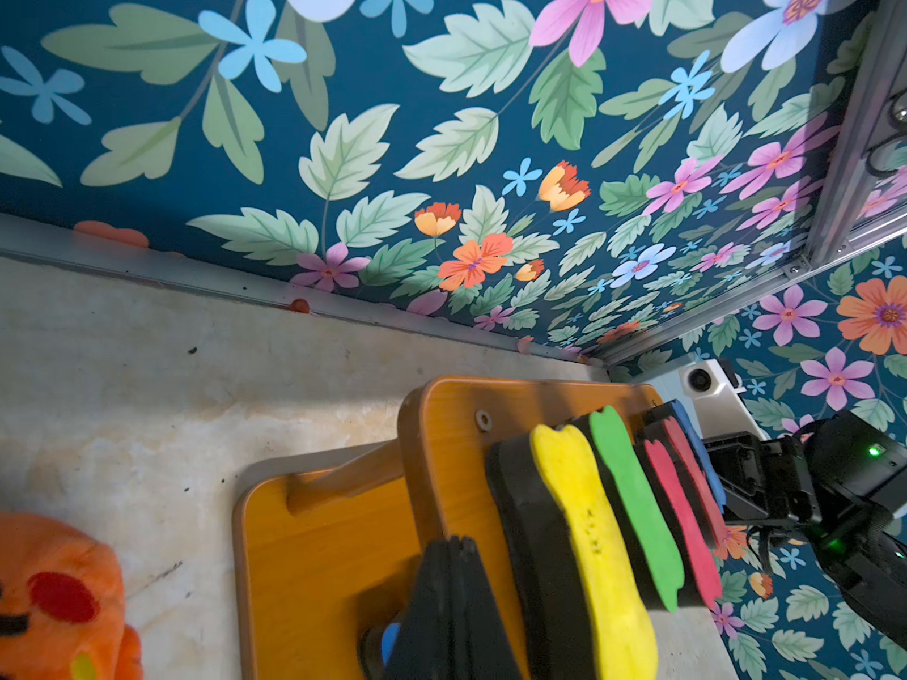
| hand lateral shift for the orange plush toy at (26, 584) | 12.2 centimeters to the left |
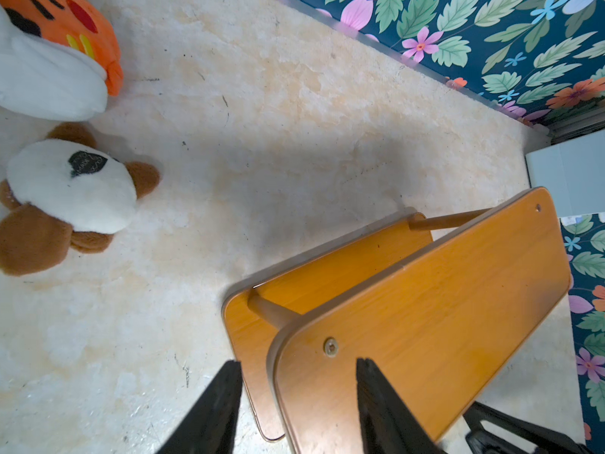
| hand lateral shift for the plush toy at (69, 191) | 15.8 centimeters to the left |
